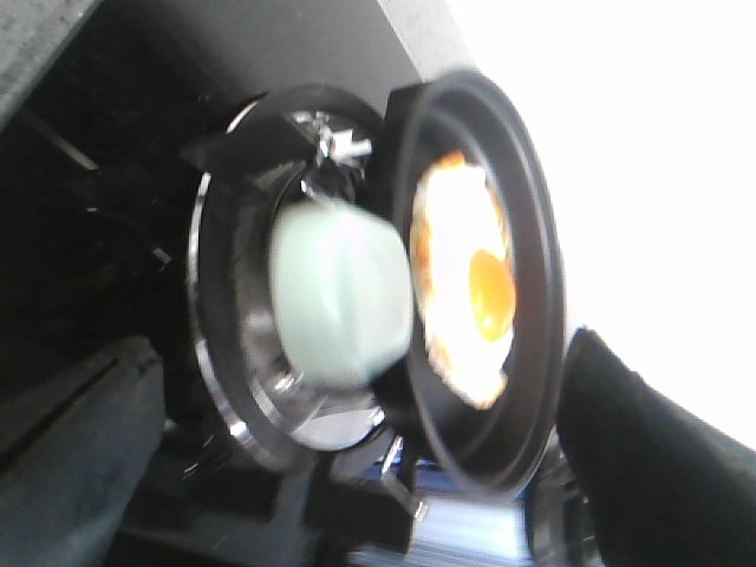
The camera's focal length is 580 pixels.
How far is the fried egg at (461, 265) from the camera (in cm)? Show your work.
True span: about 11.0 cm
Endpoints: (447, 156), (480, 407)
Span in pixels = sqrt((480 - 447)^2 + (407 - 156)^2) = 253 px
Depth = focal length * true span / span in pixels = 580 * 11.0 / 253 = 25.2 cm
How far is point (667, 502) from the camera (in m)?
0.07
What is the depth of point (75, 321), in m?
0.18
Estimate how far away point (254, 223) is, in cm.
22.2
